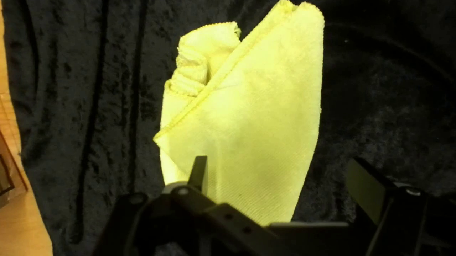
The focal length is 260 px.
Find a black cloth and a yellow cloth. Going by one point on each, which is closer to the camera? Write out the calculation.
Black cloth: at (92, 52), depth ≈ 23.3 cm
Yellow cloth: at (241, 110), depth ≈ 18.7 cm
Depths: 18.7 < 23.3
Closer to the camera: yellow cloth
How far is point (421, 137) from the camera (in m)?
0.230
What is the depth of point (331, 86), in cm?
22.5
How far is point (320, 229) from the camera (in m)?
0.093
